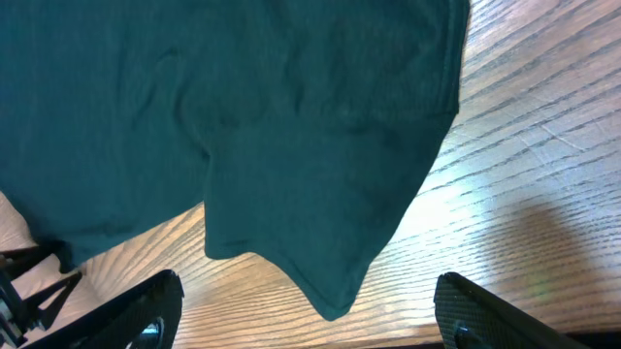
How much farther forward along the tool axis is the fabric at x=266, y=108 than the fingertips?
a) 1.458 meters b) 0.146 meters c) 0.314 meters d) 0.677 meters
b
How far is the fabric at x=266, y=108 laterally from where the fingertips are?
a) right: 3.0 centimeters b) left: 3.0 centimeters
b
